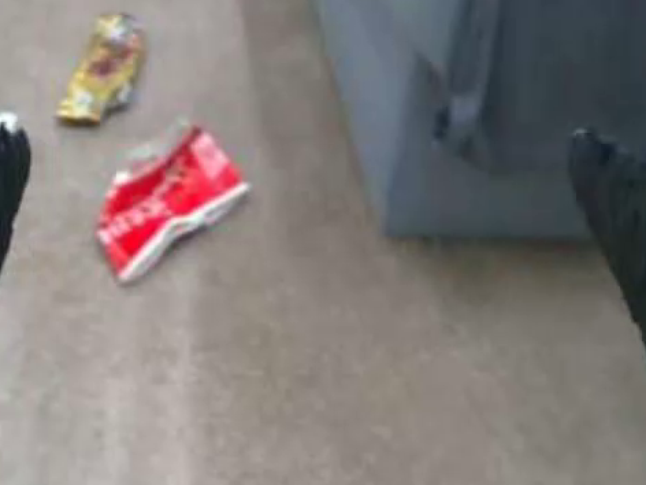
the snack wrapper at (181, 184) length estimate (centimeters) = 16
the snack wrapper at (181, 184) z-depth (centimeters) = 71
